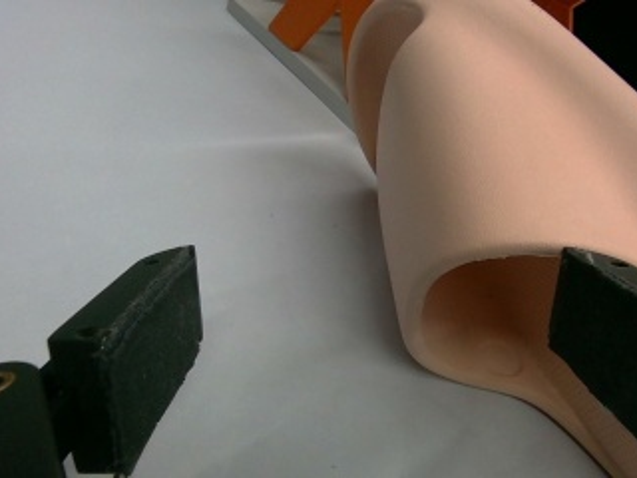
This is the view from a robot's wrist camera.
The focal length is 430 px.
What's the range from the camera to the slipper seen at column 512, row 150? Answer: Depth: 3.9 inches.
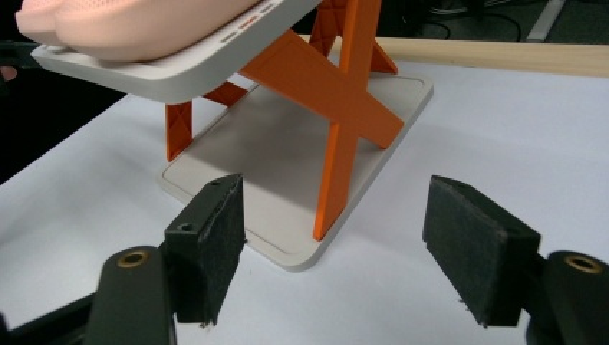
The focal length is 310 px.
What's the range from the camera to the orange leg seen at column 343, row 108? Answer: Depth: 8.3 inches.
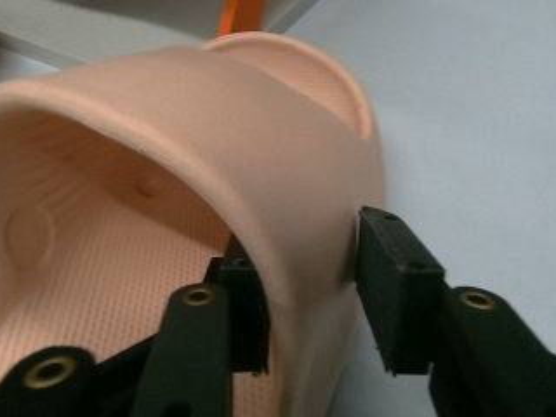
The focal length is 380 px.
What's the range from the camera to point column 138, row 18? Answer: Depth: 9.6 inches.
